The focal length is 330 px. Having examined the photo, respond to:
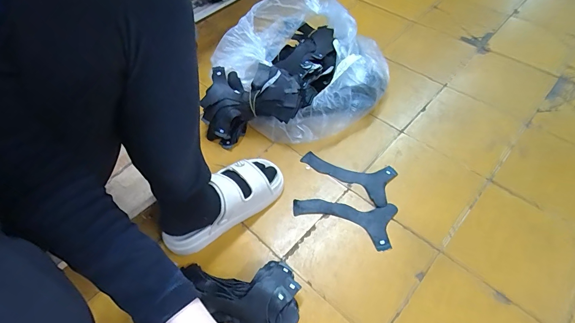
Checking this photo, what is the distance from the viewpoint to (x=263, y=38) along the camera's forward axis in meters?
0.79

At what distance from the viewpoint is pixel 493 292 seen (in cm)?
52.9

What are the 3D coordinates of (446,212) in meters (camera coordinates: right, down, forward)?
(0.293, 0.094, 0.601)

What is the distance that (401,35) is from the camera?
94.5cm

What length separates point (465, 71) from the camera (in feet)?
2.71

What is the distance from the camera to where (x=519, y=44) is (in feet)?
2.89

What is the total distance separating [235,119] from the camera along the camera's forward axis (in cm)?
72.0

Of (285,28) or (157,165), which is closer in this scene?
(157,165)

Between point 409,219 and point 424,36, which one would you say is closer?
point 409,219

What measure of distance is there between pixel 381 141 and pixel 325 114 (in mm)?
137

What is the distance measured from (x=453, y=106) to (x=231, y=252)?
58.2cm

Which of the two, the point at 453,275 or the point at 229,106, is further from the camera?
the point at 229,106

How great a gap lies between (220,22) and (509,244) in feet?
3.32

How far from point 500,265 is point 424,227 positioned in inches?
5.54

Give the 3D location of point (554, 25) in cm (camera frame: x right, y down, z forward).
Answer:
(68.6, -34.9, 84.1)

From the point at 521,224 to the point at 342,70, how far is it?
1.469ft

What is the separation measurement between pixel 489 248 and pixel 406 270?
16.4 cm

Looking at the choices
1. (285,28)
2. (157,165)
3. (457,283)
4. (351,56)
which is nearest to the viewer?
(157,165)

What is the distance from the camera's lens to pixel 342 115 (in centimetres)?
71.4

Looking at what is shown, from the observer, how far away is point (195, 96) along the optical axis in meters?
0.40

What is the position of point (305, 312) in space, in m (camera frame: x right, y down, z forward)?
(0.029, 0.251, 0.542)

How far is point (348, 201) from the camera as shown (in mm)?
647

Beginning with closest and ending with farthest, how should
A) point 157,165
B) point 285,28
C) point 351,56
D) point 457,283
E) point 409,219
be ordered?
point 157,165 < point 457,283 < point 409,219 < point 351,56 < point 285,28
